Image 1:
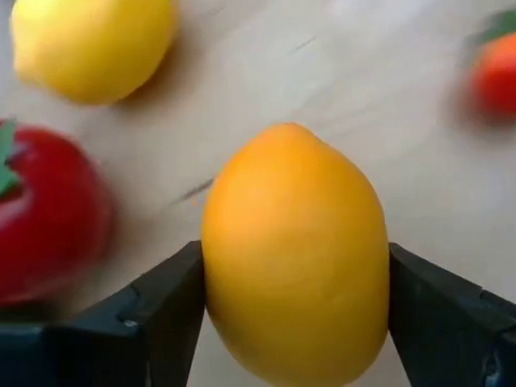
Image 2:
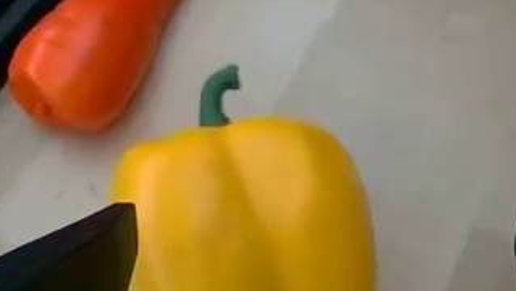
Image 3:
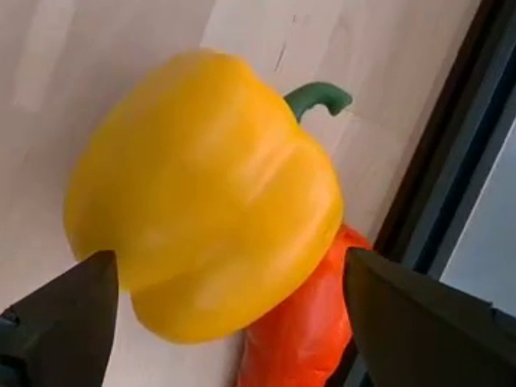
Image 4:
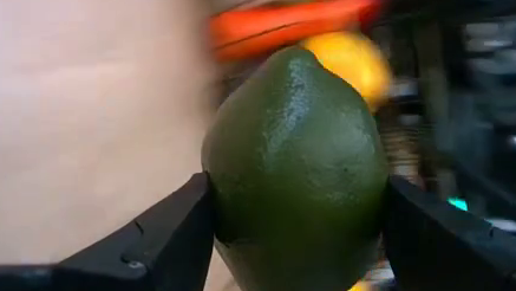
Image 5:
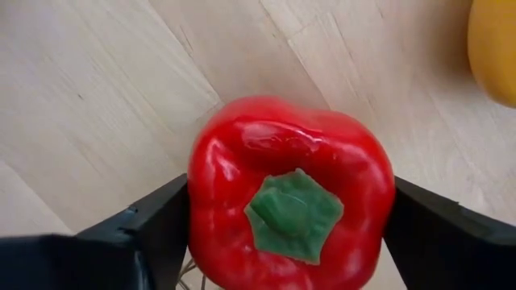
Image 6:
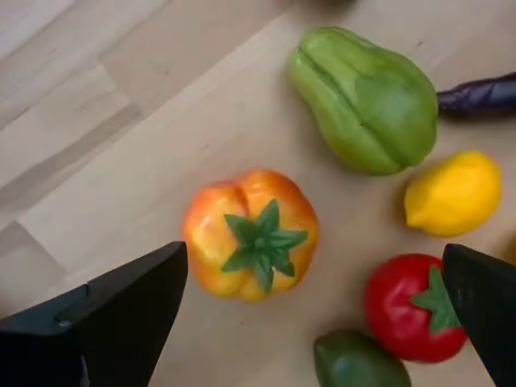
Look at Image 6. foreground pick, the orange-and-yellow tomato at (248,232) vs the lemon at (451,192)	the orange-and-yellow tomato
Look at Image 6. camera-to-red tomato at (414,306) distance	8.1 in
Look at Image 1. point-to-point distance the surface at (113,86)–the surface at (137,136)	1.5 in
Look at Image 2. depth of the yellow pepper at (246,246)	5.2 in
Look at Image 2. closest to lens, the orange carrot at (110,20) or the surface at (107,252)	the surface at (107,252)
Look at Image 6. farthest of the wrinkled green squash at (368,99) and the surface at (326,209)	the surface at (326,209)
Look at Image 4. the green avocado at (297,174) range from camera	3.4 in
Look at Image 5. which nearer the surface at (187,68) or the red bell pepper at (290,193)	the red bell pepper at (290,193)
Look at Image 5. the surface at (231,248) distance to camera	3.3 in
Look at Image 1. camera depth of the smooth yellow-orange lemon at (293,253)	3.5 in
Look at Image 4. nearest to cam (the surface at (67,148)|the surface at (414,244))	the surface at (414,244)
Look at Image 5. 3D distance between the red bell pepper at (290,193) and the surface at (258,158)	0.6 in
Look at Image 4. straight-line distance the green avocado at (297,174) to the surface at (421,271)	1.2 in
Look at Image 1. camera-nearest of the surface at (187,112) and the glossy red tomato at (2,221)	the glossy red tomato at (2,221)
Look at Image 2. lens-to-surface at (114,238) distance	3.7 in
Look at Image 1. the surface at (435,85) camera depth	5.9 in
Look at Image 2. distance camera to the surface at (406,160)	8.2 in
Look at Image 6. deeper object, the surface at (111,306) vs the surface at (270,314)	the surface at (270,314)
